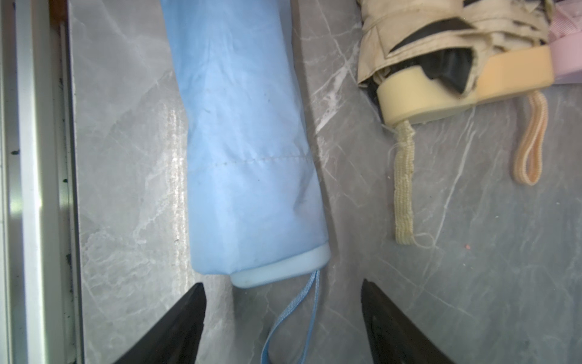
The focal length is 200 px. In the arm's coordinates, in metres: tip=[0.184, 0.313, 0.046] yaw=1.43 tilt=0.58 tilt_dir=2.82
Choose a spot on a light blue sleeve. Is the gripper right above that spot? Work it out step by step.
Light blue sleeve: at (255, 206)
Going straight down, the gripper lands at: (280, 271)
Offset right in the image ≈ -0.016 m
Offset up in the image ≈ 0.039 m
Image right, in the arm's axes = (cos(yaw), sin(yaw)) = (cos(1.43), sin(1.43)) = (0.140, 0.990)
Image up, in the arm's axes = (-sin(yaw), cos(yaw)) = (-0.990, 0.140)
Move = offset right * image right + offset up * image up = -0.016 * (0.140, 0.990) + 0.039 * (-0.990, 0.140) = (-0.041, -0.010) m
New position = tip + move = (0.184, 0.313) + (-0.041, -0.010) = (0.143, 0.303) m
Distance to move = sqrt((-0.041)^2 + (-0.010)^2) = 0.042 m
Lined up (within 0.02 m)? 0.042 >= 0.02, so no
